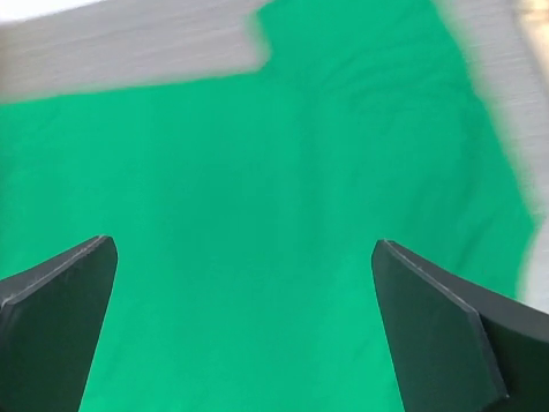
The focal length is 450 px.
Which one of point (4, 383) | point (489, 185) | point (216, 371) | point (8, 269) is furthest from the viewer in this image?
point (8, 269)

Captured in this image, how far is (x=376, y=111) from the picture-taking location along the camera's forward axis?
1.384 ft

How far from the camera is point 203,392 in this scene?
43.5 cm

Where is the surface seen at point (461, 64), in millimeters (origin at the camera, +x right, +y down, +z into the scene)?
(167, -127, 407)

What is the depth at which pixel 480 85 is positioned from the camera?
403 mm

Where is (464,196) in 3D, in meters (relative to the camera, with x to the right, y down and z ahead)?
(0.162, -0.008, 0.394)

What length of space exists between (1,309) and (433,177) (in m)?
0.374

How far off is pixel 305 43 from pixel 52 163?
0.320m

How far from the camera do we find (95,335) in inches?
5.20

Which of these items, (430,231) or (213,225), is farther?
(213,225)

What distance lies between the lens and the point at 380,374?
395 millimetres

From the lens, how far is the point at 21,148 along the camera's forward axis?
1.742 feet

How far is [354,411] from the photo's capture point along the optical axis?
397 millimetres

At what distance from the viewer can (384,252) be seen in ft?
0.468

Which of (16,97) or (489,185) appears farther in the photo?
(16,97)

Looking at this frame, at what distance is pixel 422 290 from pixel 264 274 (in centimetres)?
32.8

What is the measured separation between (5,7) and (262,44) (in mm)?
356

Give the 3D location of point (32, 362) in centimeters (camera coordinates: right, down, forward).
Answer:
(-5.2, 3.4, 9.4)

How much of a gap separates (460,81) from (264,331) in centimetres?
28.8

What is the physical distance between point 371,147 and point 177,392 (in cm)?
30.2

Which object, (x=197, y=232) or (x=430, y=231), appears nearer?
(x=430, y=231)

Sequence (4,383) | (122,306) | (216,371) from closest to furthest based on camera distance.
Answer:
(4,383), (216,371), (122,306)

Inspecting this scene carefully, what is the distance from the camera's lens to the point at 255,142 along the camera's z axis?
1.477 ft
